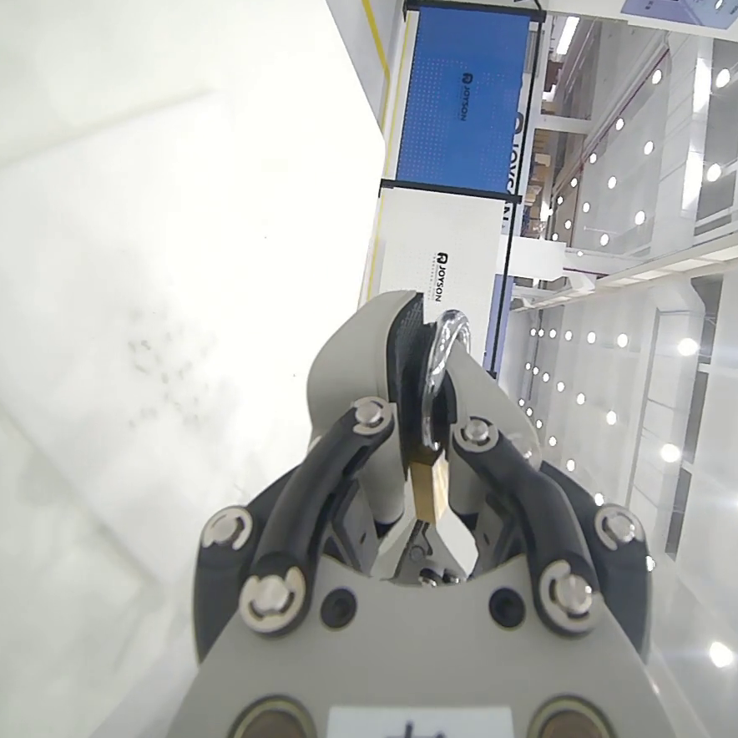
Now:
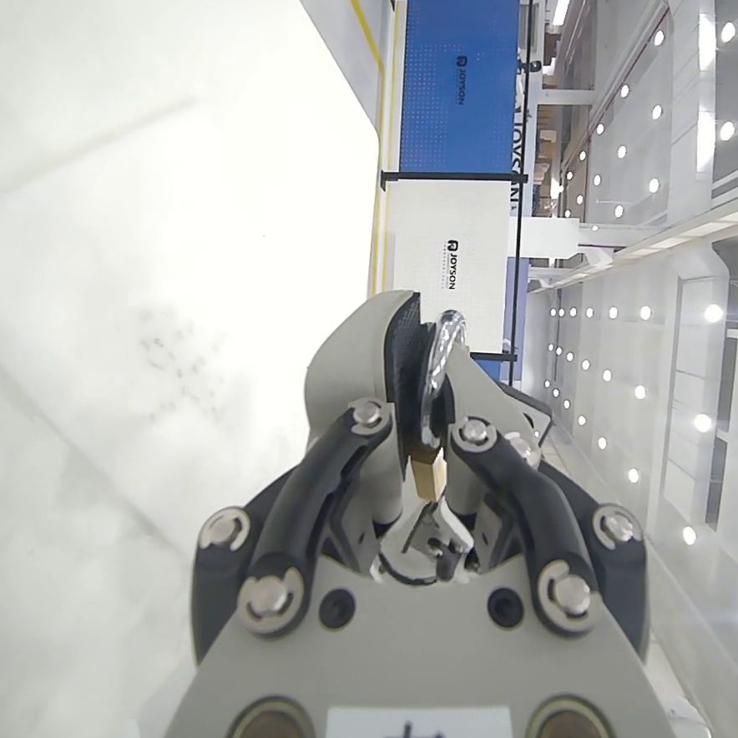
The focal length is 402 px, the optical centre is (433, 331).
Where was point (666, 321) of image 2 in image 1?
[642, 351]
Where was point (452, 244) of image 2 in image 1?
[441, 256]
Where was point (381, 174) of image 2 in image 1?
[381, 180]
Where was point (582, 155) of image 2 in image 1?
[573, 182]
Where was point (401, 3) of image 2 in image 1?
[413, 15]
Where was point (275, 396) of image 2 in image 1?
[260, 404]
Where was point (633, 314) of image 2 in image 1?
[610, 340]
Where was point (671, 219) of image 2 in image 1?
[654, 252]
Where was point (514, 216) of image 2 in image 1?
[505, 235]
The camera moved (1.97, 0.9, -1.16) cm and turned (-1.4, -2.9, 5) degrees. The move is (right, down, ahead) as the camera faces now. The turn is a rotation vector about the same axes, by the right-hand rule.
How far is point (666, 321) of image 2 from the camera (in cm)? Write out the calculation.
Match in image 1: (642, 351)
Lens distortion: small
With the camera's turn undone = (642, 351) rotated by (1.4, 2.9, -5) degrees = (669, 322)
Parallax in x = 669 - 666 = 3 px, too small to triangulate
Depth ~ 702.8 cm
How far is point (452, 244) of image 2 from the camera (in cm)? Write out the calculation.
Match in image 1: (441, 256)
Lens distortion: small
With the camera's turn undone = (441, 256) rotated by (1.4, 2.9, -5) degrees = (454, 244)
Parallax in x = 454 - 452 = 2 px, too small to triangulate
Depth ~ 304.5 cm
